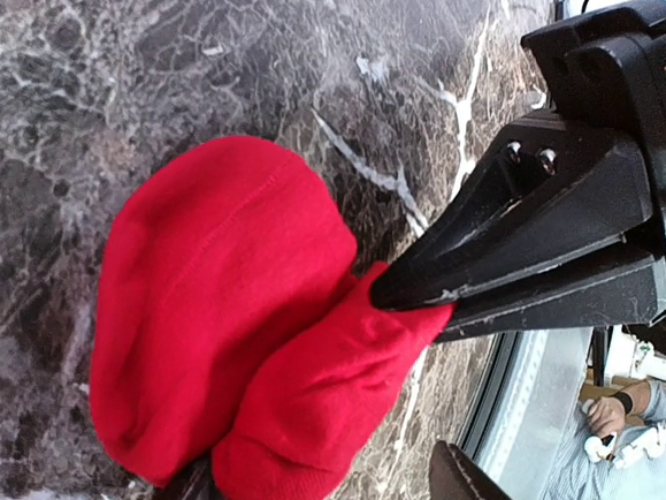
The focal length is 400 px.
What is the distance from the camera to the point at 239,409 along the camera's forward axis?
3.25 inches

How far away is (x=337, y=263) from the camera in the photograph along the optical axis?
4.00 inches

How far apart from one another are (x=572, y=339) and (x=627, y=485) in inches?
23.35

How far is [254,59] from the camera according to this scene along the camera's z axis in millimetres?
96

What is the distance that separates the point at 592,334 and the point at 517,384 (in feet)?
1.754

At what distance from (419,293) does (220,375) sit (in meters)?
0.052

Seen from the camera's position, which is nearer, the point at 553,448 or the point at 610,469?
the point at 553,448

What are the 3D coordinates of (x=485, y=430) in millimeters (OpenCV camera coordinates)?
(106, 123, 240)

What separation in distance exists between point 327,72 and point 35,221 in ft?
0.300

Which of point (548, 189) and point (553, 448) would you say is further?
point (553, 448)

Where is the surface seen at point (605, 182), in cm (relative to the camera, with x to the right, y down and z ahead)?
(5.8, -1.5, 7.0)

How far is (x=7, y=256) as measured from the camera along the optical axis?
58 millimetres

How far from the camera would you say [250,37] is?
94 millimetres

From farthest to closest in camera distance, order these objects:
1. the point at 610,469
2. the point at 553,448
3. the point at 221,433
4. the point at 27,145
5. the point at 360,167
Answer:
the point at 610,469, the point at 553,448, the point at 360,167, the point at 221,433, the point at 27,145

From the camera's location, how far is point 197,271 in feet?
0.253

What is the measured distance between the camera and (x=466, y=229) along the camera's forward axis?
0.111 meters

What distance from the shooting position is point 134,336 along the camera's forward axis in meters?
0.072

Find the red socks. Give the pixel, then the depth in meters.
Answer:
(224, 360), 0.082 meters
